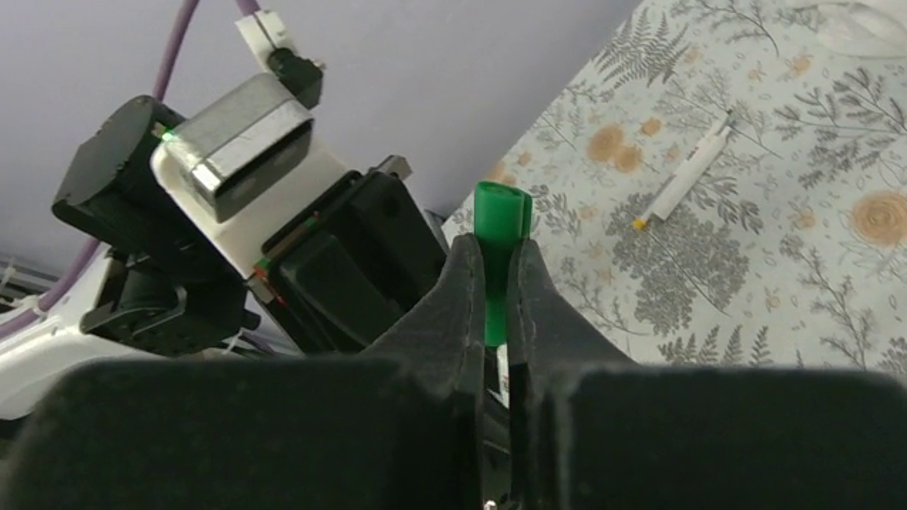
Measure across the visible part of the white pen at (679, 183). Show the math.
Actual span ≈ 11.9 cm
Edge pixels: (643, 229), (728, 123)
Span in the image = √((728 − 643)² + (229 − 123)²) = 136 px
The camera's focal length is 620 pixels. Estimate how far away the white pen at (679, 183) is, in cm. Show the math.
Depth = focal length × actual span ÷ span in the image = 620 × 11.9 ÷ 136 = 54.2 cm
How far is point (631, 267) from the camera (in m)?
0.55
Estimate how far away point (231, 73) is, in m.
0.65
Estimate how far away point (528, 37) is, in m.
0.74
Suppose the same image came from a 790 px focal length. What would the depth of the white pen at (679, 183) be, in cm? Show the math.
Depth = focal length × actual span ÷ span in the image = 790 × 11.9 ÷ 136 = 69.1 cm
